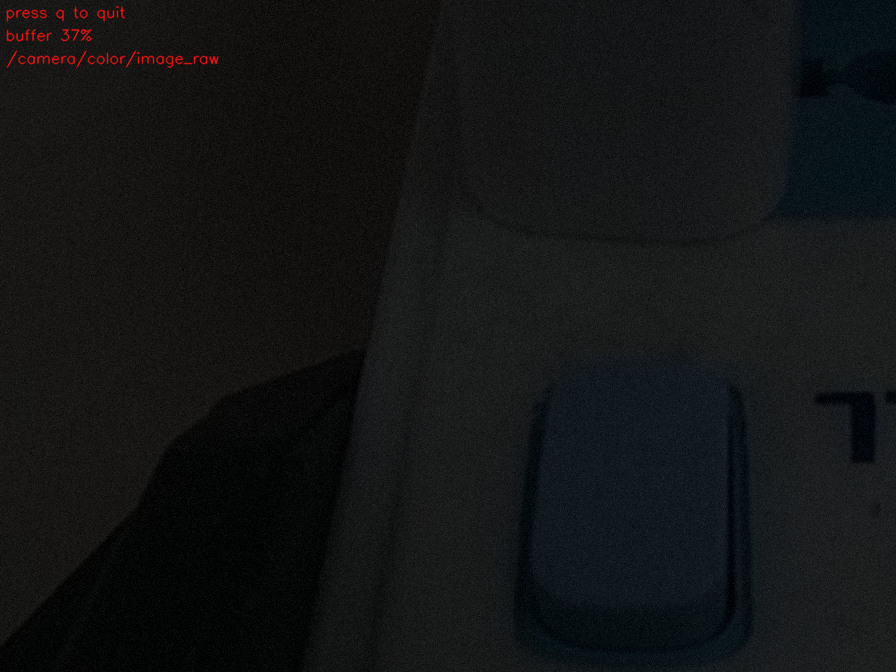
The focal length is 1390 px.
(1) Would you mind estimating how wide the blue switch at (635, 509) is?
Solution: 1.2 cm
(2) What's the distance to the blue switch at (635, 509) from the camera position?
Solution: 7.8 cm
